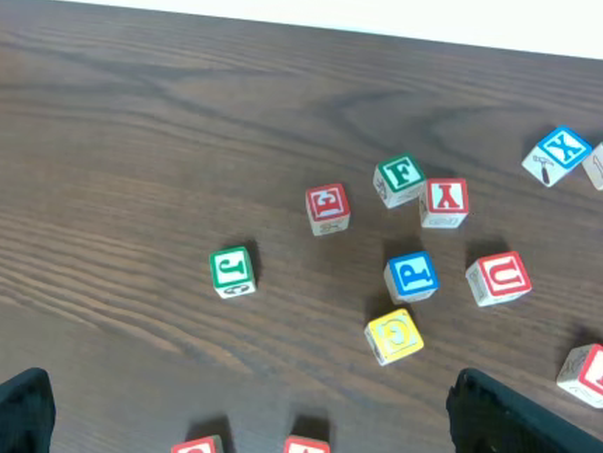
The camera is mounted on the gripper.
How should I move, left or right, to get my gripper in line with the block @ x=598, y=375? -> right
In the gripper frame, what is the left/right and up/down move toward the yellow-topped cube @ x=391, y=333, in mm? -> right 103 millimetres and down 134 millimetres
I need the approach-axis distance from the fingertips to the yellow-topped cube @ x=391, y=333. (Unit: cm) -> 19 centimetres
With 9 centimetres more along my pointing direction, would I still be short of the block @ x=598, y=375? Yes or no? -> yes
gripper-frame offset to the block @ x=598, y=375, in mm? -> right 232 millimetres, down 142 millimetres and forward 156 millimetres
